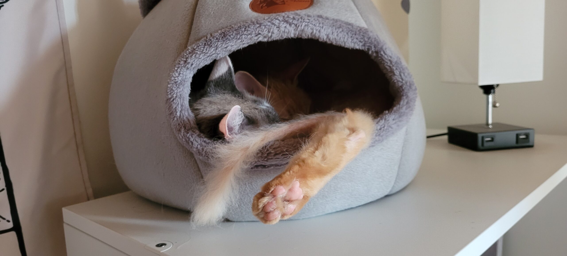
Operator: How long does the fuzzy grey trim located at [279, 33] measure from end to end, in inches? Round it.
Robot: It's 10 inches long.
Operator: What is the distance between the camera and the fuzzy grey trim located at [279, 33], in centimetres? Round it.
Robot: Somewhere near 56 centimetres.
